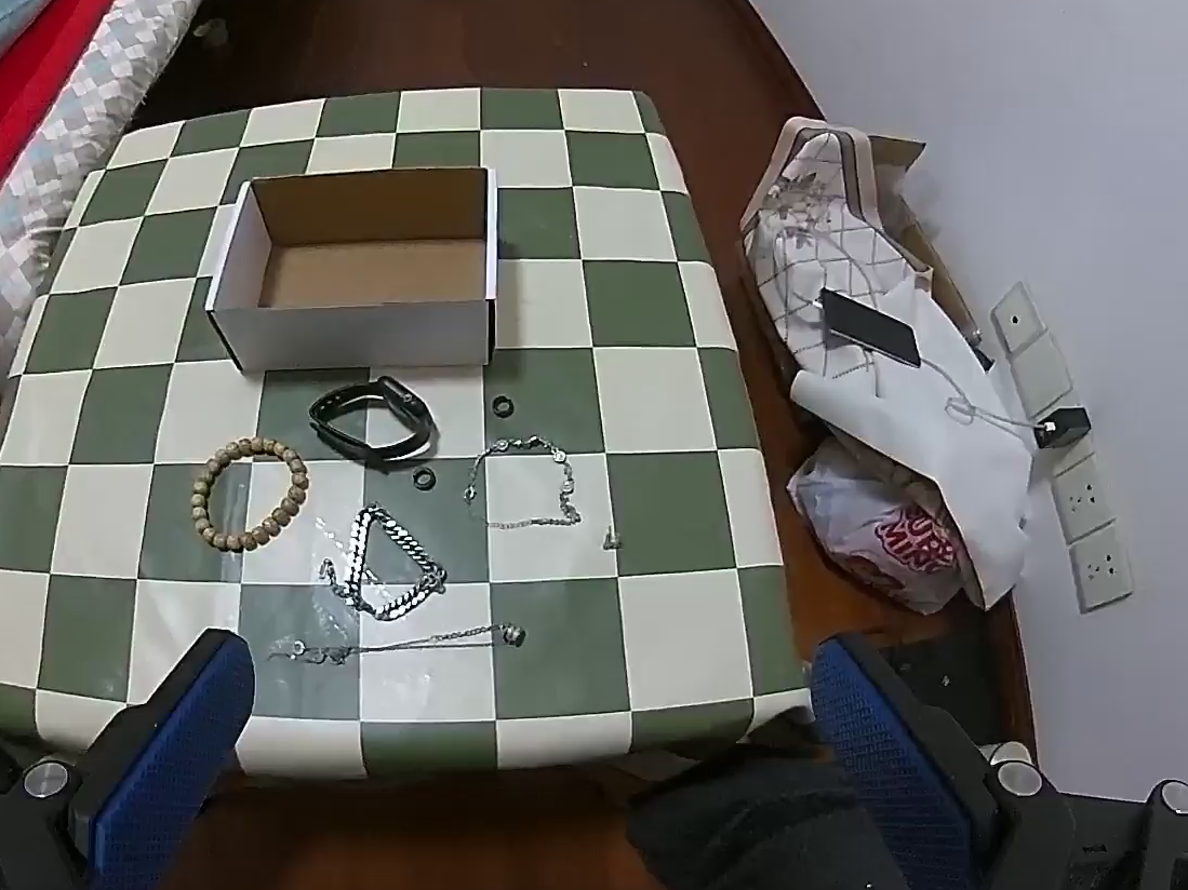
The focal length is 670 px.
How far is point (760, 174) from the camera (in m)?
1.18
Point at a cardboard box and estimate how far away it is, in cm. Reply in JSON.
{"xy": [365, 268], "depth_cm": 46.6}
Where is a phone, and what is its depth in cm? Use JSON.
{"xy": [846, 317], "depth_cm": 76.9}
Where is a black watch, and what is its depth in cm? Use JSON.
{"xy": [384, 390], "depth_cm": 39.4}
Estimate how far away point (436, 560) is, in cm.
37.9
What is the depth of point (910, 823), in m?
0.07
